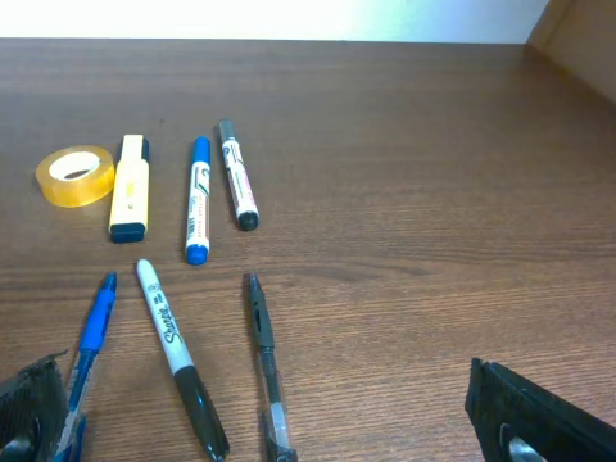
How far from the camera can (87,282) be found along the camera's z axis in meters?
0.260

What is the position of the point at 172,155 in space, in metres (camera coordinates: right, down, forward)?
(-0.122, -0.067, 0.365)

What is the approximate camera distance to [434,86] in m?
0.532

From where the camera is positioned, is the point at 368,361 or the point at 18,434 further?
the point at 368,361

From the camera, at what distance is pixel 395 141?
430 millimetres

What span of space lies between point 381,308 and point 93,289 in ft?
0.619

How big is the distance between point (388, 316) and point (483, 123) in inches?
11.90

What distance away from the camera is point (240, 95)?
17.98 inches

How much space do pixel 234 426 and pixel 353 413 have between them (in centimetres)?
6.5

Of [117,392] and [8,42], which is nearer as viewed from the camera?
[117,392]

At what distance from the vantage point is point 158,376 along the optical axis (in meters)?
0.225

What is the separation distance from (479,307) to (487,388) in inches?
8.58

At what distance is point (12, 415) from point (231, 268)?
21.5 cm

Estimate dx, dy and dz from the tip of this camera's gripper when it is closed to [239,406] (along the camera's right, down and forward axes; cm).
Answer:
(-2.8, 6.0, 12.7)

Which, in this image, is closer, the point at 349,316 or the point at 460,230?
the point at 349,316

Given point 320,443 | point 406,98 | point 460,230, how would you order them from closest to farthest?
point 320,443 → point 460,230 → point 406,98

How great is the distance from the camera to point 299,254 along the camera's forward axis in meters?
0.304

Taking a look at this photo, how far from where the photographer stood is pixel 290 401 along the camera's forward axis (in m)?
0.228

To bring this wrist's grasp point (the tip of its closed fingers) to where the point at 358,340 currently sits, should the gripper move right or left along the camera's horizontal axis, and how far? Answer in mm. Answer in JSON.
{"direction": "right", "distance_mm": 40}

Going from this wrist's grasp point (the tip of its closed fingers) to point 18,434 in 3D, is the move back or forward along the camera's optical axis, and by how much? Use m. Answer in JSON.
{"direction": "back", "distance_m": 0.022}

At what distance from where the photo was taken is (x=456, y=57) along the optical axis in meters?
0.608

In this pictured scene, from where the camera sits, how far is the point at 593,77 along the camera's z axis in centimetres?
58.8

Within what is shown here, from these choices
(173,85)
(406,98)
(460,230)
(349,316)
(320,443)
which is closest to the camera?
(320,443)

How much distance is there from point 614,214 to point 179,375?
390 millimetres

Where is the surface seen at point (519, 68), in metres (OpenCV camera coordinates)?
(0.294, -0.228, 0.608)

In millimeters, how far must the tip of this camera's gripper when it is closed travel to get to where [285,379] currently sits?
151

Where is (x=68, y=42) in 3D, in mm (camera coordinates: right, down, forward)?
(-302, -238, 496)
